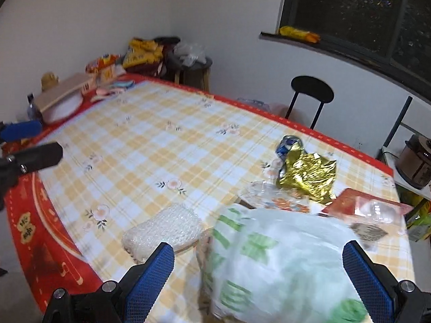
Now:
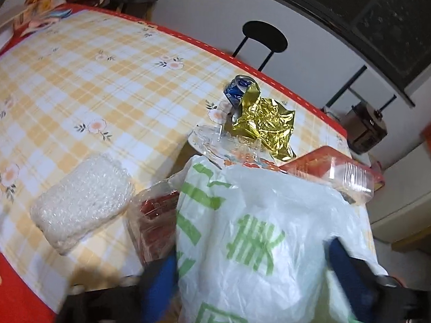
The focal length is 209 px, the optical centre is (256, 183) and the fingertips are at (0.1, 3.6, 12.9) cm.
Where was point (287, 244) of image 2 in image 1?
[279, 248]
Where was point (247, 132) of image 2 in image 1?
[293, 184]
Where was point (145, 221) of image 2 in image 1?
[207, 246]
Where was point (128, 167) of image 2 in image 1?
[199, 213]
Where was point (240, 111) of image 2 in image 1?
[286, 167]
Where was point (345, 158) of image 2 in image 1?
[367, 195]
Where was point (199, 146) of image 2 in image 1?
[245, 197]
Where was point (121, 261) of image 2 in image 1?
[189, 278]
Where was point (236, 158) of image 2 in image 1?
[275, 204]
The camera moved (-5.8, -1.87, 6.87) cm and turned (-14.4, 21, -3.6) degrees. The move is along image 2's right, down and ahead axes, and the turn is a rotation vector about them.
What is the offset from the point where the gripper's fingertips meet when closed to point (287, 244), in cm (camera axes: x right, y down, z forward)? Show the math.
Same point in image 1: (279, 248)
Lens distortion: small
With the camera's turn undone = (279, 248) rotated by (14.4, -21, 3.6) degrees = (199, 193)
Disparity in x = 199 - 287 = -88 px
Pixels from centre = 199 - 256 = -57 px
Depth = (focal length · move right - pixels from centre · move ahead) / disparity = (209 · (-5.8) - (-57) · 6.87) / (-88) = (-1212.2 - (-391.59)) / (-88) = -820.61 / (-88) = 9.3 cm
Right of the camera ≈ 1.5 cm
Down from the camera ≈ 2.9 cm
Offset = (right, down, depth) - fingertips = (1.5, 2.9, 9.3) - (0.1, 3.6, 12.9) = (1.4, -0.7, -3.6) cm
If I closed now, would that point be between the fingertips? maybe
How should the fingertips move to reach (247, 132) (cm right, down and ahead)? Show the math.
Same point in image 1: (293, 184)
Lens distortion: small
With the camera's turn undone = (293, 184) rotated by (14.4, -21, 3.6) degrees = (217, 130)
Disparity in x = 217 - 247 = -30 px
Pixels from centre = 217 - 256 = -39 px
Depth = (focal length · move right - pixels from centre · move ahead) / disparity = (209 · (-5.8) - (-39) · 6.87) / (-30) = (-1212.2 - (-267.93)) / (-30) = -944.27 / (-30) = 31.5 cm
Right of the camera ≈ -1.4 cm
Down from the camera ≈ -7.9 cm
Offset = (right, down, depth) - fingertips = (-1.4, -7.9, 31.5) - (0.1, 3.6, 12.9) = (-1.5, -11.5, 18.6) cm
If I closed now, would that point be between the fingertips? no
